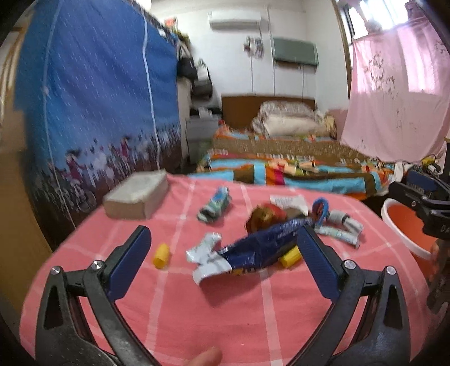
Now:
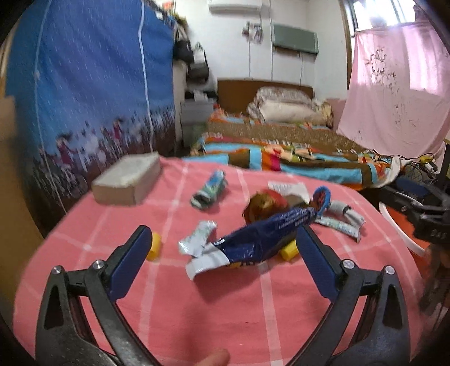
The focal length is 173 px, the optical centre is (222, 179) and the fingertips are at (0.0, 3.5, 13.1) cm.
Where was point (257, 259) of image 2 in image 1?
[258, 266]
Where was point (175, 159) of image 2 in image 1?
[182, 176]
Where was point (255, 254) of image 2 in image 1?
[255, 262]
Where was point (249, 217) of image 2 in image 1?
[251, 229]
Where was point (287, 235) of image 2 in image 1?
[285, 244]
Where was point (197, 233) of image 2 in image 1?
[202, 244]
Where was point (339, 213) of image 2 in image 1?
[338, 222]
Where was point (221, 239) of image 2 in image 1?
[224, 247]
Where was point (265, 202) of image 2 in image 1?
[266, 215]
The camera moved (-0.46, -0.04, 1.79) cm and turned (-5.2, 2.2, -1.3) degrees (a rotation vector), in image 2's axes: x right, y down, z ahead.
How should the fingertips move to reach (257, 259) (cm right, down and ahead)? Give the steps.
In image 1: (258, 266)
Lens distortion: too large to triangulate
Estimated depth ≈ 14.0 cm
Right of the camera ≈ 3.2 cm
Down from the camera ≈ 7.1 cm
From the fingertips = (right, down, depth) − fingertips = (3.2, 7.1, 14.0) − (0.0, 3.5, 13.1) = (3.2, 3.6, 0.9) cm
Is that point where the fingertips would close? no
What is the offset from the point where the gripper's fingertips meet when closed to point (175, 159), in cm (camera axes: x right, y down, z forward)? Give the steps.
In image 1: (182, 176)
Lens distortion: small
Corrected for the turn = (182, 176) rotated by (5.2, -2.2, 1.3) degrees = (175, 159)
Shift in x = 175 − 175 = 0 px, too small to triangulate
Estimated depth ≈ 35.1 cm
Right of the camera ≈ -9.7 cm
Down from the camera ≈ -4.2 cm
From the fingertips = (right, down, depth) − fingertips = (-9.7, -4.2, 35.1) − (0.0, 3.5, 13.1) = (-9.7, -7.7, 22.0) cm
Is that point where the fingertips would close? no
